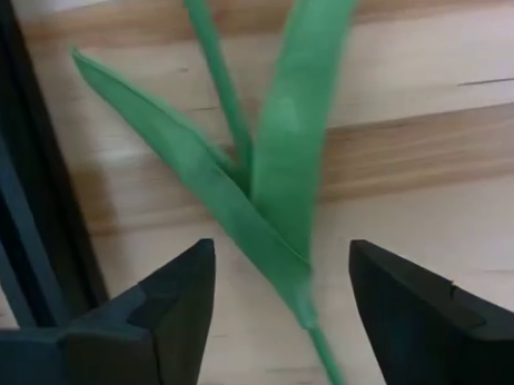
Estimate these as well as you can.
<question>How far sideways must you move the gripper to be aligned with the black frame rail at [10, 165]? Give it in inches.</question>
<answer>left by 3.0 in</answer>
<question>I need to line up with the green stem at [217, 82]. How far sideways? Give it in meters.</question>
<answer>left by 0.020 m</answer>
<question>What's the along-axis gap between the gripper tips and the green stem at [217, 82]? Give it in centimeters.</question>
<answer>roughly 1.1 cm</answer>
